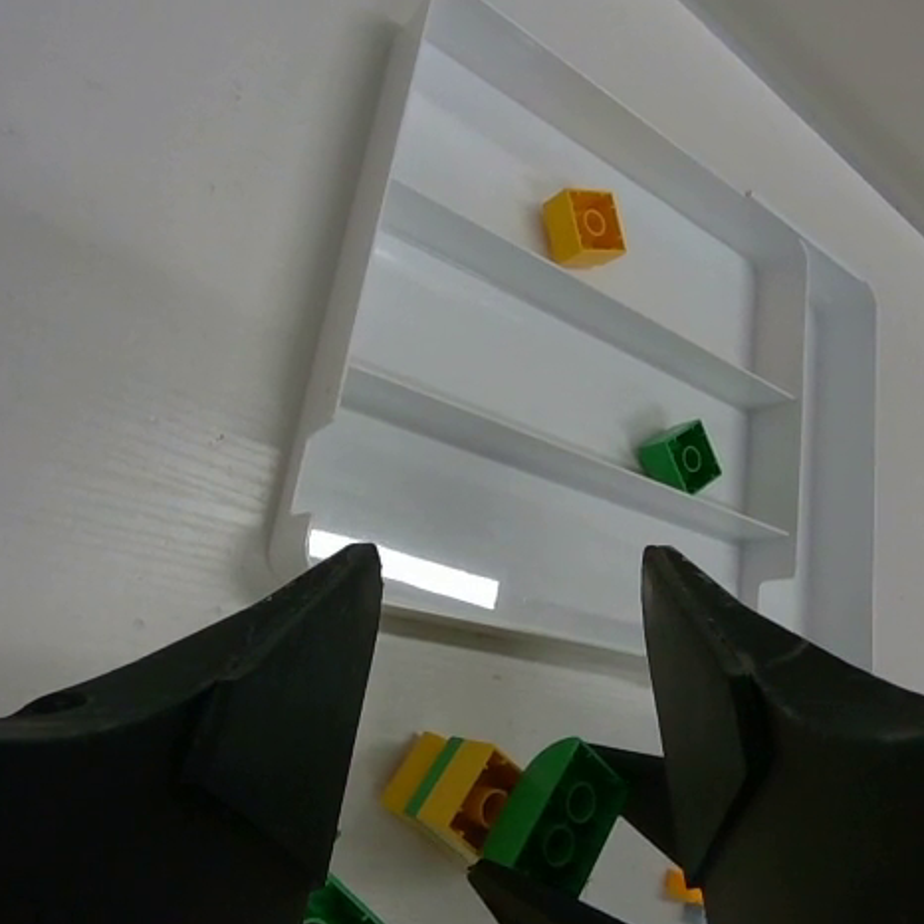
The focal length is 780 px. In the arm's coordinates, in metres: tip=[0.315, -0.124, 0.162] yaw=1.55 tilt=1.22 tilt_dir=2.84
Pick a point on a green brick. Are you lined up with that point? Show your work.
Green brick: at (562, 811)
Going straight down, the gripper lands at: (256, 607)
Error right in the image ≈ 0.083 m
Error up in the image ≈ -0.067 m
Image right, in the arm's axes = (cos(yaw), sin(yaw)) = (cos(1.55), sin(1.55)) = (0.021, 1.000)
Image up, in the arm's axes = (-sin(yaw), cos(yaw)) = (-1.000, 0.021)
Move = error right * image right + error up * image up = 0.083 * (0.021, 1.000) + (-0.067) * (-1.000, 0.021) = (0.069, 0.082) m
Goal = tip + move = (0.315, -0.124) + (0.069, 0.082) = (0.384, -0.042) m
Length of the move = sqrt(0.069^2 + 0.082^2) = 0.107 m
Lined up (within 0.02 m)? 0.107 >= 0.02, so no
